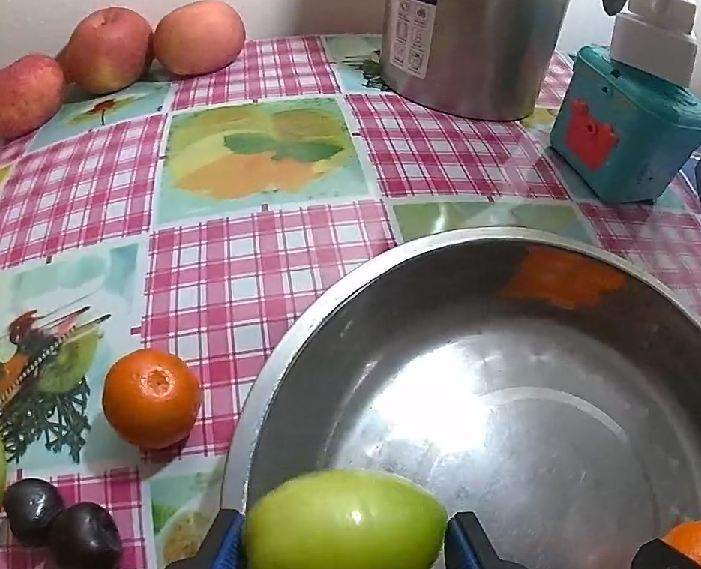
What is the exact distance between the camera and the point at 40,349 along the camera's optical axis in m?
0.182

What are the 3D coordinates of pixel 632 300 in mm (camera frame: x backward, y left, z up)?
(-184, -129, 0)

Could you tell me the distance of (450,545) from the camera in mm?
97

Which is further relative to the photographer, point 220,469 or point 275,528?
point 220,469

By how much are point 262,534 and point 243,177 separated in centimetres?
20.3

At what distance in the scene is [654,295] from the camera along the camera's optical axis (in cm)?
18.0

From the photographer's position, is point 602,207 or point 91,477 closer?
point 91,477

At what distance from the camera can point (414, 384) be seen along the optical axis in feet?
0.582

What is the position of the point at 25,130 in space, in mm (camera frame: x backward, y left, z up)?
(-300, 261, 147)

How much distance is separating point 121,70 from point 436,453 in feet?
1.188

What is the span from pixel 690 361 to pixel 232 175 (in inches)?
10.00

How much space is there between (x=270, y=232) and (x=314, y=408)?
10.4 cm

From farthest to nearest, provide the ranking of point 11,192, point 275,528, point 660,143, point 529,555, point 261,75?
point 261,75 → point 11,192 → point 660,143 → point 529,555 → point 275,528

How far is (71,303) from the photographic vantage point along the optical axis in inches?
7.80

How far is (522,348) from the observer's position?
19.1cm

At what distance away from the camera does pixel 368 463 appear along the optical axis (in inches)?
6.19

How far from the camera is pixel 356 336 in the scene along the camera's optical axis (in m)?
0.167

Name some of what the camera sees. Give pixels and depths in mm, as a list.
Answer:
- steel bowl [484,261]: 187 mm
- green fruit [343,546]: 83 mm
- checked tablecloth [252,261]: 214 mm
- teal box [630,130]: 221 mm
